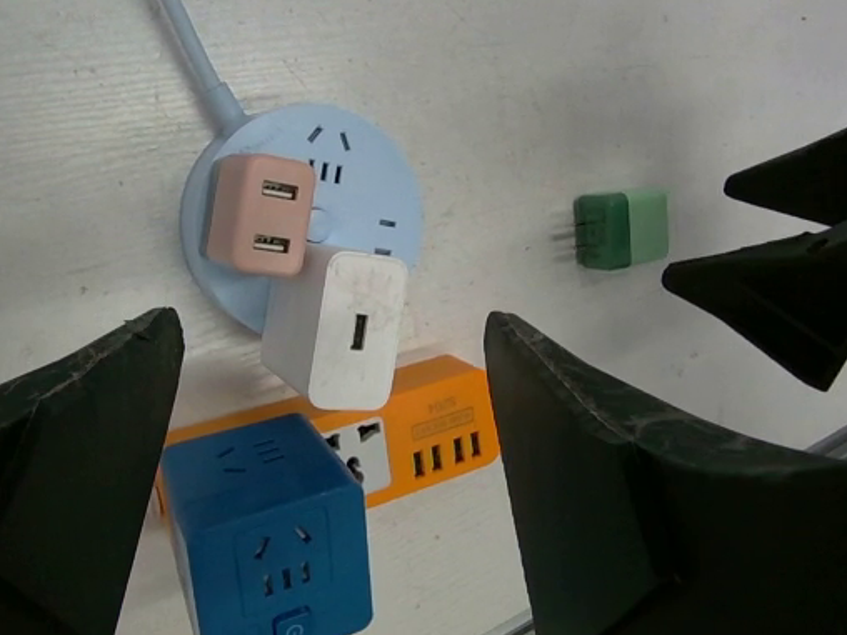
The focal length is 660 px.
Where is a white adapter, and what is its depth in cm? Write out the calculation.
Pixel: (330, 330)
Edge pixels: (319, 406), (345, 250)
Size in the image = √((345 − 319)² + (406 − 250)²) = 158 px
Actual size ≈ 5.3 cm
Depth = focal length × actual size / size in the image = 660 × 5.3 / 158 = 22.1 cm
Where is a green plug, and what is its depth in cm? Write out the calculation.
Pixel: (621, 229)
Edge pixels: (575, 233), (667, 226)
Size in the image = √((667 − 575)² + (233 − 226)²) = 92 px
Actual size ≈ 4.9 cm
Depth = focal length × actual size / size in the image = 660 × 4.9 / 92 = 35.2 cm
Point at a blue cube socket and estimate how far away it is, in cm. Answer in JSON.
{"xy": [269, 512], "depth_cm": 20.5}
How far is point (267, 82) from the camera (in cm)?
28.9
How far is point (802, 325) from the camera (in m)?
0.268
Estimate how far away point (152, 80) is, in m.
0.270
